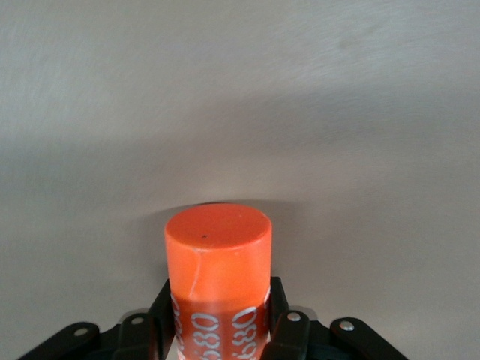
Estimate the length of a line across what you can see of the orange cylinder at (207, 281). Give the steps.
Actual size: about 4.1 cm
Opposite edges: (170, 281), (269, 281)
Size in the image = 269 - 170 = 99 px
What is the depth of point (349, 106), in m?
0.145
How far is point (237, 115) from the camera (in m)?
0.140
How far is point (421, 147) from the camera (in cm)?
15.6
